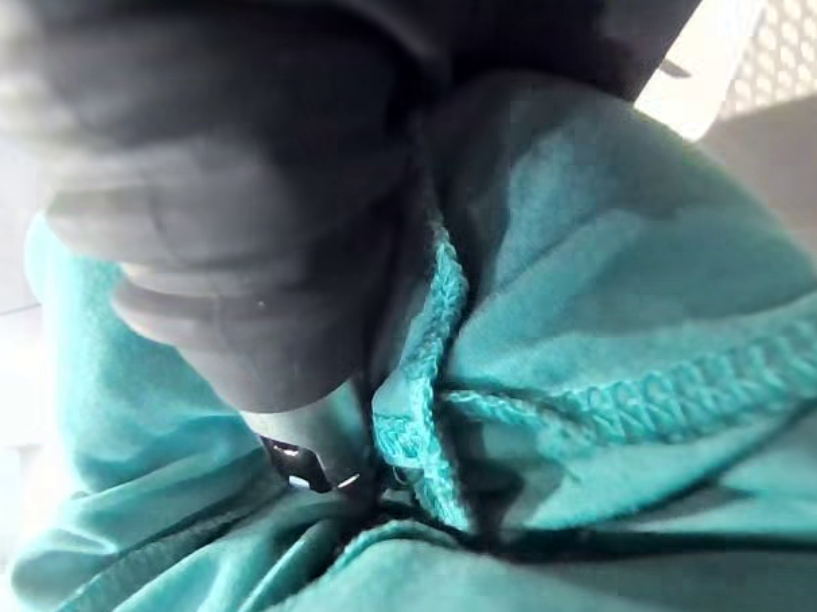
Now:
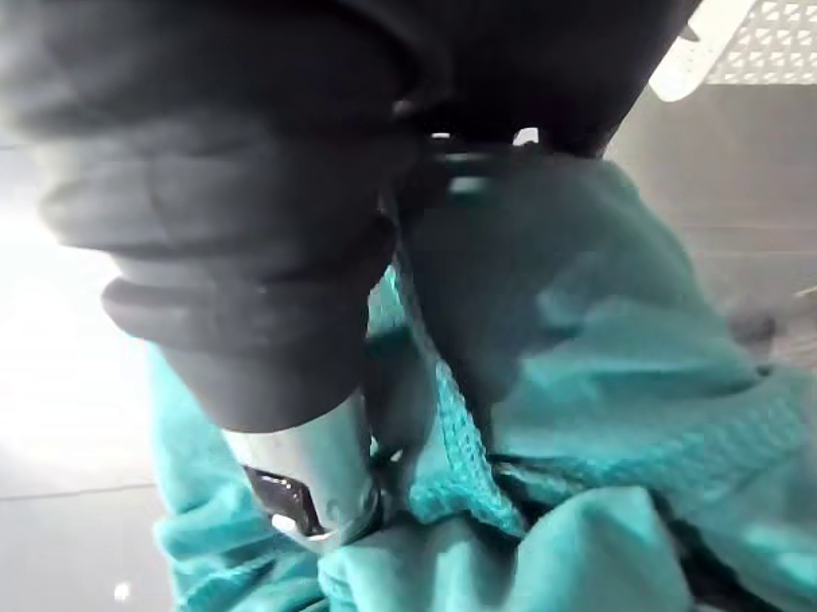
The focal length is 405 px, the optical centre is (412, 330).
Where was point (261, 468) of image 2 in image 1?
on the gripper
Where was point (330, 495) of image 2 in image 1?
moved
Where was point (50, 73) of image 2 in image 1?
on the gripper
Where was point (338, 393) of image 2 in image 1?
on the gripper
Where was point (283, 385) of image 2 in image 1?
on the gripper
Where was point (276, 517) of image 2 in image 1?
on the gripper
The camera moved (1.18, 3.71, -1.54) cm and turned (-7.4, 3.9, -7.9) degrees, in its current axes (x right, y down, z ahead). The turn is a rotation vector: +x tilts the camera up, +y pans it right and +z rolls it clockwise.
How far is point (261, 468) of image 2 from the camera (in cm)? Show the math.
Match in image 1: it moves with the camera, so can't triangulate
Depth by eye ≈ 7.6 cm
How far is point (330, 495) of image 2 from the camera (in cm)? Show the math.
Match in image 1: it moved, so can't triangulate
Depth by eye ≈ 8.1 cm
